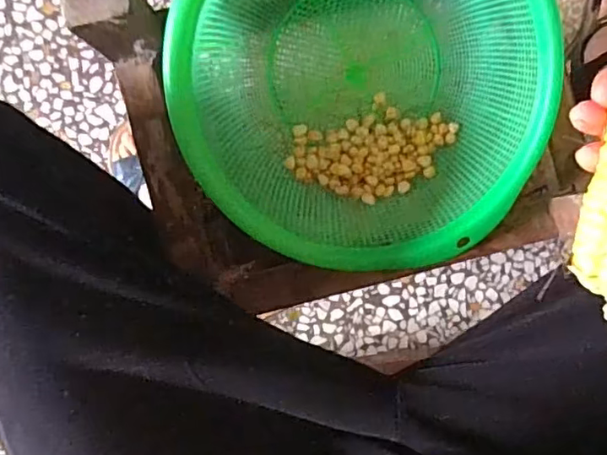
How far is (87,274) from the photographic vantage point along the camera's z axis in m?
0.346

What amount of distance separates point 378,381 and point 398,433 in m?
0.036

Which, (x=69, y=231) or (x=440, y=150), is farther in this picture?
(x=440, y=150)

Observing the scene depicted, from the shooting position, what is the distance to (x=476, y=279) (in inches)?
31.46

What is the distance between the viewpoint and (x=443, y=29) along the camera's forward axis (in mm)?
457

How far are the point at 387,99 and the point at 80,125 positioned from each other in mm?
497

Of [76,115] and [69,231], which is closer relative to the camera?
[69,231]

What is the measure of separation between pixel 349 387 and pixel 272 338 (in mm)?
64

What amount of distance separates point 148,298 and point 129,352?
1.35 inches

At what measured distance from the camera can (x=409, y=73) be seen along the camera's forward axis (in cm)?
47.3

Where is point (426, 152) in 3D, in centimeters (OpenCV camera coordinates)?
(10.7, -6.4, 48.1)

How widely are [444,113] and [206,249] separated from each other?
229mm

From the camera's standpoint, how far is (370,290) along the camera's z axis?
0.797 meters

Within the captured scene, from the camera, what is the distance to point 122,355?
347mm

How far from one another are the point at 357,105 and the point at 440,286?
0.400 m

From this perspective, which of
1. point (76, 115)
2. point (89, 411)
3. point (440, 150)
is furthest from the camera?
point (76, 115)

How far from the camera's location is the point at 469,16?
1.428 feet

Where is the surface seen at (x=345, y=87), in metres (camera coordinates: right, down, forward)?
(0.037, -0.117, 0.477)

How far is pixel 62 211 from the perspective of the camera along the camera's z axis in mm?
370

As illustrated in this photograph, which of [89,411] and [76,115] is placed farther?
[76,115]

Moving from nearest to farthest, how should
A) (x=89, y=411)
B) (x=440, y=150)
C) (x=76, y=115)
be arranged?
(x=89, y=411) → (x=440, y=150) → (x=76, y=115)

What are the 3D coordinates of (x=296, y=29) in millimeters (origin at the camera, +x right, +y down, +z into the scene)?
(-4, -157, 457)

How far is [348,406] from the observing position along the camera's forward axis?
0.389 m
